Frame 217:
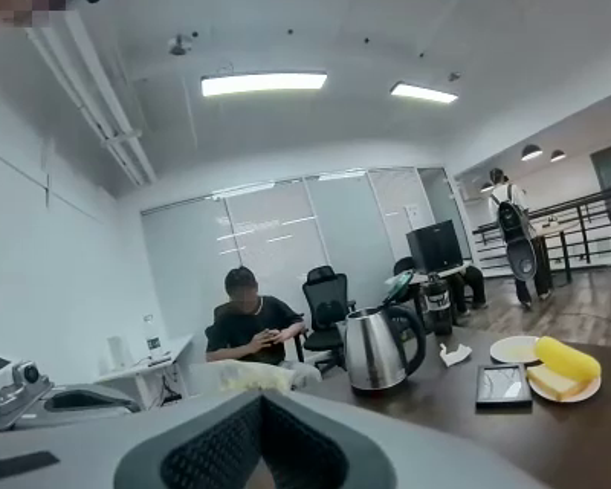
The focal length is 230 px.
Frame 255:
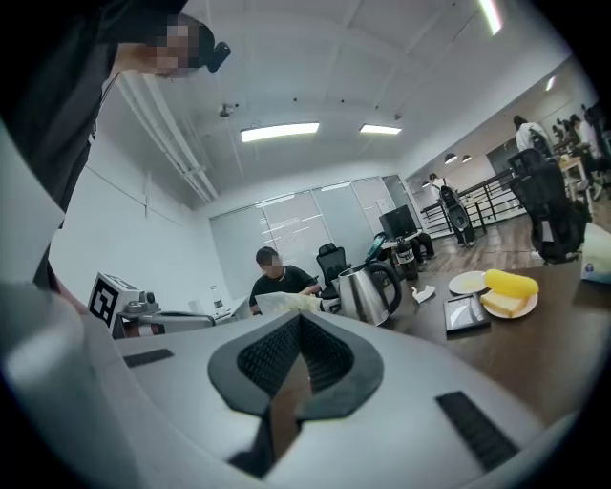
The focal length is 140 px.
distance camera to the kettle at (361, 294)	0.42 m
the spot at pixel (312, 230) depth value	2.90 m
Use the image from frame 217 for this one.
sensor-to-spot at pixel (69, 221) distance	1.29 m
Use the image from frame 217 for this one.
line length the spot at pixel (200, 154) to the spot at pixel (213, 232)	1.10 m
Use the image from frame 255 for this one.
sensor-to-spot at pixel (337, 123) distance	2.82 m
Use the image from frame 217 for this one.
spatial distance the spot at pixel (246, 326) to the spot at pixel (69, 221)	1.67 m
